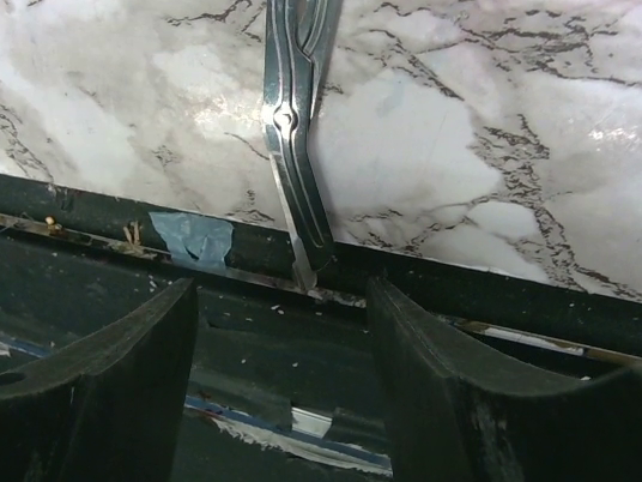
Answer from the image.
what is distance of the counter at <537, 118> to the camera Around 4.6 inches
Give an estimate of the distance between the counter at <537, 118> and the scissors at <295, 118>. Around 2.5 inches
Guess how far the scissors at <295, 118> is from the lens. Around 5.2 inches
